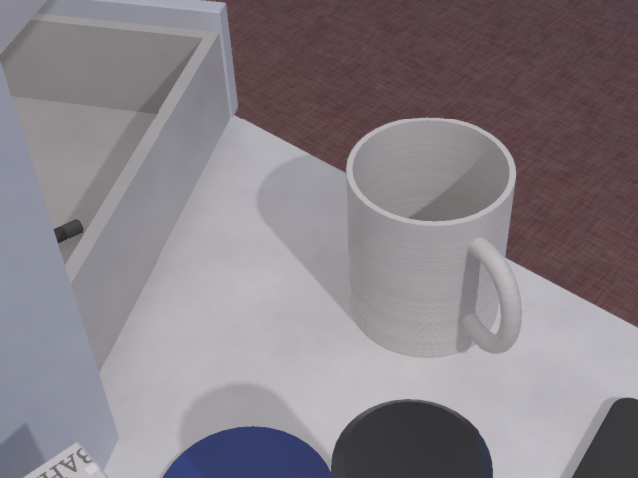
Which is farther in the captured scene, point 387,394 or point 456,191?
point 456,191

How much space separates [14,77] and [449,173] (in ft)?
1.056

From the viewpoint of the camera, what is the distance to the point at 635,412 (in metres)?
0.474

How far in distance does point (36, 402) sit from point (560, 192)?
5.245 ft

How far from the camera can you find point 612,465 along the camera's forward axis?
453 mm

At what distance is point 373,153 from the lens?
0.507 m

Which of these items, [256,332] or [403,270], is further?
[256,332]

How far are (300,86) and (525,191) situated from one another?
0.584 m

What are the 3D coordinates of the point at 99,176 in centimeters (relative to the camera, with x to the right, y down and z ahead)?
(-13.9, -3.9, 61.0)

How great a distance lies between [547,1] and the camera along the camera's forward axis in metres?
2.384

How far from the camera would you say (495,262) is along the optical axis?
0.448m

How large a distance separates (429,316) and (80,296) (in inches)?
6.83

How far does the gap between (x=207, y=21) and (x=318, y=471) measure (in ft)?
0.962

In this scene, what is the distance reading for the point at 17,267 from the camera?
362 mm

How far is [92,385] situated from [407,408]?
6.99 inches

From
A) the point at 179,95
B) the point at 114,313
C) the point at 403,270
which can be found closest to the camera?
the point at 403,270

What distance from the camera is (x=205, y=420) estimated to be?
0.491 m

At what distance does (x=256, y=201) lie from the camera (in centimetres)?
61.0

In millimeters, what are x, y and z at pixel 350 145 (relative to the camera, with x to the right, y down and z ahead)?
(65, -193, 2002)

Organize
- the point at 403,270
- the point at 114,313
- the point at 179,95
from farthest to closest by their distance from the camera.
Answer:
the point at 179,95 → the point at 114,313 → the point at 403,270

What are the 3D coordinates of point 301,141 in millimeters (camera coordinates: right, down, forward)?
(-36, -203, 2018)

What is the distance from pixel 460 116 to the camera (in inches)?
81.17

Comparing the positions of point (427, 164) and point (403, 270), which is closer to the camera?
point (403, 270)
